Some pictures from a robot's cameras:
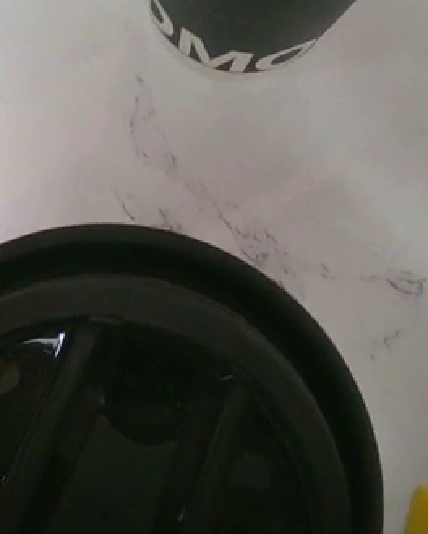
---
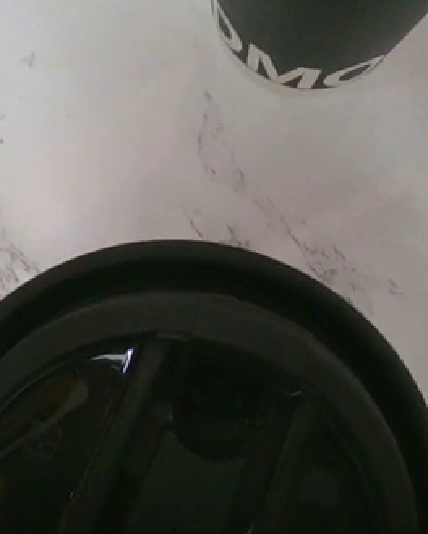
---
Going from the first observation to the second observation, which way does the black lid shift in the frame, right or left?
right
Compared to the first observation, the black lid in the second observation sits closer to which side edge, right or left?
right
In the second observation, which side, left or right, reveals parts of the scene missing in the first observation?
left
